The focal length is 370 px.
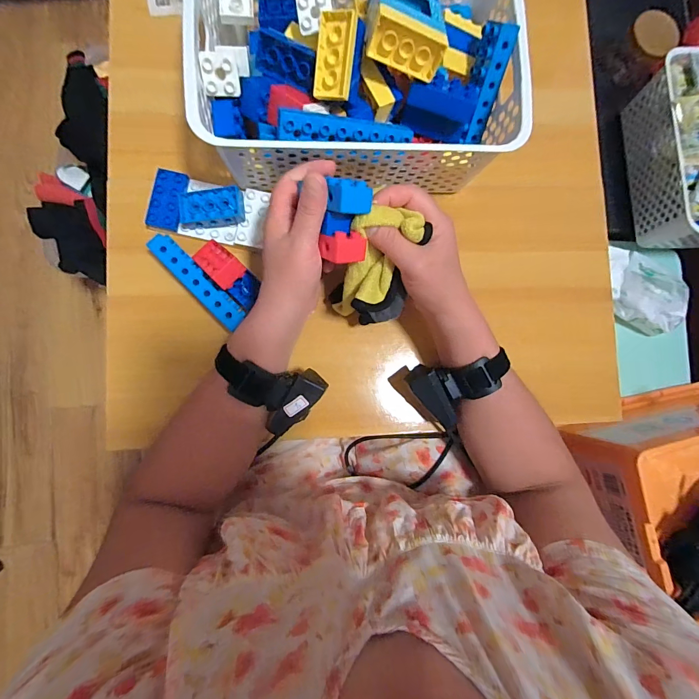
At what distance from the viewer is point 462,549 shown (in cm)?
29.9

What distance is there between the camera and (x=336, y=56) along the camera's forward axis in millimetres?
331

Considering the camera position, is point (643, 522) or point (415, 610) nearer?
point (415, 610)

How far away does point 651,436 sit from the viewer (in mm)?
545

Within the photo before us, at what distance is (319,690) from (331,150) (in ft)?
1.297

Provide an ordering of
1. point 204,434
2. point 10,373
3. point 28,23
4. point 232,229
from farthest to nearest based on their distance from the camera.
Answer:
point 28,23 → point 10,373 → point 232,229 → point 204,434

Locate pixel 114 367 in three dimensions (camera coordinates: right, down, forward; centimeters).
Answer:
(-25.3, 1.9, 40.0)

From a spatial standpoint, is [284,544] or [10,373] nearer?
[284,544]

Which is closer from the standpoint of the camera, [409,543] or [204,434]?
[409,543]

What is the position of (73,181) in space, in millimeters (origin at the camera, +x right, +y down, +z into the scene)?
(-442, -269, 594)

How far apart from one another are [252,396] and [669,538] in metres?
0.568

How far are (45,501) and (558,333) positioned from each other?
3.521ft

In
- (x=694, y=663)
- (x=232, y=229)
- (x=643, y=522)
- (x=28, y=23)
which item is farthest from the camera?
(x=28, y=23)

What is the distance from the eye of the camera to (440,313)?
0.349 meters

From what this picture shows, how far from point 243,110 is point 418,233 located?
0.690 ft

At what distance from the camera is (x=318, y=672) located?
207 mm

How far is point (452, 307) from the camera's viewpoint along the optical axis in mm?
342

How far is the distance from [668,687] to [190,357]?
45.4 centimetres

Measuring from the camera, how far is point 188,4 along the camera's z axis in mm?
323

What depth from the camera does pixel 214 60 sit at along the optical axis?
0.322 metres

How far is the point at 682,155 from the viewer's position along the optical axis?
583 mm

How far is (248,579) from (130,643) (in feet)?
0.238

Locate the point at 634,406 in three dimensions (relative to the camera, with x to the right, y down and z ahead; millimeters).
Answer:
(523, 104, 682)
